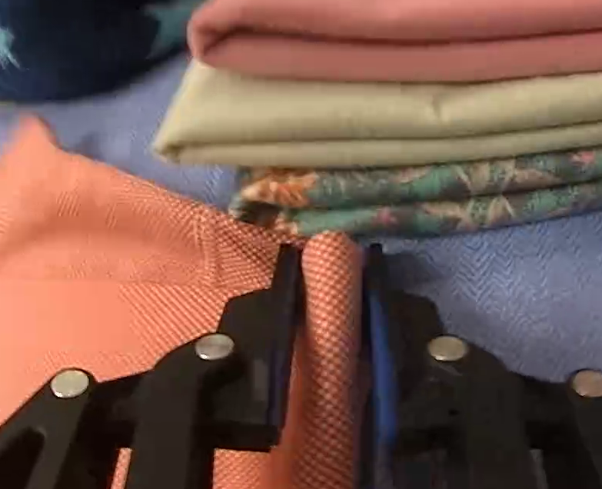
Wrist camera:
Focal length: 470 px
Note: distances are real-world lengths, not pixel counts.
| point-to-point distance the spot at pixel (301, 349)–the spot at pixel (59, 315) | 0.08 m |
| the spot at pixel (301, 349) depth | 0.10 m |
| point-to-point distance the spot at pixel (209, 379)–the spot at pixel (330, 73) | 0.07 m |
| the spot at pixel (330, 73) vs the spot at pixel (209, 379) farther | the spot at pixel (330, 73) |
